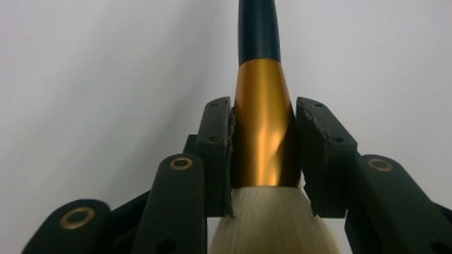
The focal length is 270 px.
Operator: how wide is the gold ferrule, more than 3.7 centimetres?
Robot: no
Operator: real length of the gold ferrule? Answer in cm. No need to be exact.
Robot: about 4 centimetres
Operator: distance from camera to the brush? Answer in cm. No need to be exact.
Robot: about 6 centimetres
